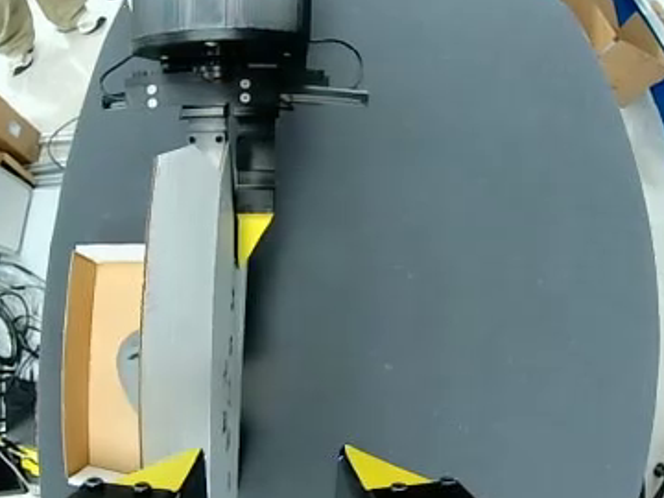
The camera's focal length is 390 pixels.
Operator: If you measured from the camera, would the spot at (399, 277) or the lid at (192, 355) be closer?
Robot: The lid at (192, 355).
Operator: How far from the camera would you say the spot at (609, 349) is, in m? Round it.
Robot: 0.34 m.
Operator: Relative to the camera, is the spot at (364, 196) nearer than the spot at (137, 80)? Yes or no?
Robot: No.
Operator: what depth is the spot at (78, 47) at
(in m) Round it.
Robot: 1.23 m.
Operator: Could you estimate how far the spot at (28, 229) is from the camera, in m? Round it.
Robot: 0.93 m.
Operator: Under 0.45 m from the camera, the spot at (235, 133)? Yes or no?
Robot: Yes.
